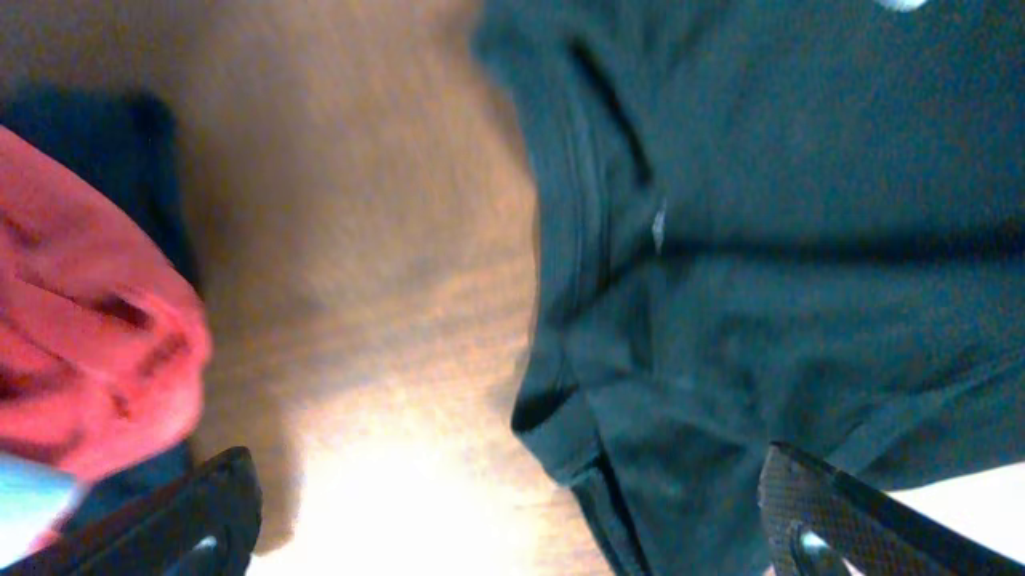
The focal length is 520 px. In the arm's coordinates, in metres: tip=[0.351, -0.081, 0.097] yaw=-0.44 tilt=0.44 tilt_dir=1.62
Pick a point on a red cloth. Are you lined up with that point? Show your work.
Red cloth: at (80, 352)
Where the gripper would land: (570, 360)
Error right in the image ≈ -0.151 m
Error up in the image ≈ 0.007 m
Image right, in the arm's axes = (cos(yaw), sin(yaw)) = (cos(-0.44), sin(-0.44)) = (0.905, -0.426)
Image up, in the arm's axes = (-sin(yaw), cos(yaw)) = (0.426, 0.905)
Move = error right × image right + error up × image up = -0.151 × (0.905, -0.426) + 0.007 × (0.426, 0.905) = (-0.134, 0.071) m
New position = tip + move = (0.351, -0.081) + (-0.134, 0.071) = (0.217, -0.010) m
Length of the move = √((-0.134)² + 0.071²) = 0.152 m
Lined up (within 0.02 m)? 0.152 ≥ 0.02, so no
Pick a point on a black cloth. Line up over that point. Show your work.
Black cloth: at (769, 240)
Where the gripper would land: (570, 360)
Error right in the image ≈ 0.068 m
Error up in the image ≈ 0.045 m
Image right, in the arm's axes = (cos(yaw), sin(yaw)) = (cos(-0.44), sin(-0.44)) = (0.905, -0.426)
Image up, in the arm's axes = (-sin(yaw), cos(yaw)) = (0.426, 0.905)
Move = error right × image right + error up × image up = 0.068 × (0.905, -0.426) + 0.045 × (0.426, 0.905) = (0.081, 0.012) m
New position = tip + move = (0.351, -0.081) + (0.081, 0.012) = (0.432, -0.069) m
Length of the move = √(0.081² + 0.012²) = 0.082 m
Already lined up (within 0.02 m)? 0.082 ≥ 0.02, so no
